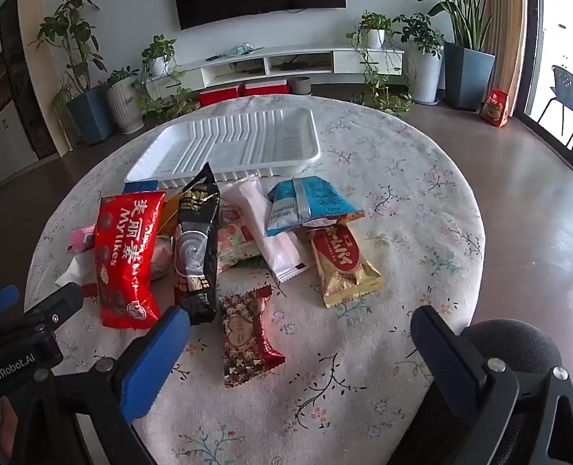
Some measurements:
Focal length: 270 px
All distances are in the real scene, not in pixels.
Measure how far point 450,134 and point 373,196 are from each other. 158.1cm
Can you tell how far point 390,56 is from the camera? 152.7cm
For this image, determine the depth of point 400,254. 22.8cm
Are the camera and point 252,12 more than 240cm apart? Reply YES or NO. NO
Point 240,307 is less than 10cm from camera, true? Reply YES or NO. NO
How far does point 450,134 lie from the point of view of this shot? 141.1cm
